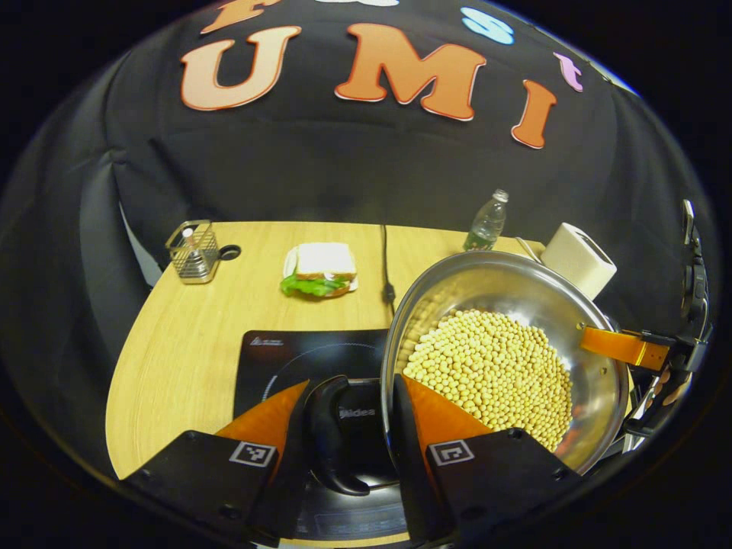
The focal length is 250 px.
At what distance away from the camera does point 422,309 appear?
0.614 ft

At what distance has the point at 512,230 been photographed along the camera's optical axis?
819 mm

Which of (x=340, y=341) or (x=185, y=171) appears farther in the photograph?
(x=185, y=171)

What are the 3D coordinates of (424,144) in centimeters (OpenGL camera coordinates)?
(16.2, 39.6, -55.8)

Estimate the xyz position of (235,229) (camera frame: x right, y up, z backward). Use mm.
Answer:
(-324, 132, -541)

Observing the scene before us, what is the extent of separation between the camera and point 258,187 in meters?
0.60

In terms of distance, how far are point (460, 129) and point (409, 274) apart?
1.590 feet

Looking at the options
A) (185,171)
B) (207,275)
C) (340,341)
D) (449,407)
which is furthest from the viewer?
(185,171)

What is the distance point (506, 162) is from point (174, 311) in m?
0.96

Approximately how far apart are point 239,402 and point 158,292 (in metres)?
0.32

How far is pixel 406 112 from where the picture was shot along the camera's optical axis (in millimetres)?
482

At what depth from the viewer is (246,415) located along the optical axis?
8.3cm

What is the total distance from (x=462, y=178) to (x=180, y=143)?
84.0 centimetres

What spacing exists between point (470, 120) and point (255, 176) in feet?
2.05

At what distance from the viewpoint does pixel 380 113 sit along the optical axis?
0.48 m

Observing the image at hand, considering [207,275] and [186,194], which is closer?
[207,275]

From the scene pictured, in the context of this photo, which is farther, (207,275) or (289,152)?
(289,152)

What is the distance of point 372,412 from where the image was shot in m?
0.23

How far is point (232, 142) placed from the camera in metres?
0.48

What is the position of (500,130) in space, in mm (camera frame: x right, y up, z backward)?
(408, 482, -519)

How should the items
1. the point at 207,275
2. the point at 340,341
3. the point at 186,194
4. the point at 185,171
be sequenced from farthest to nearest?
the point at 186,194, the point at 185,171, the point at 207,275, the point at 340,341

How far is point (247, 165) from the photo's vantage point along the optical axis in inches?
21.37

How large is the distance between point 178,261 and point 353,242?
38.3 centimetres
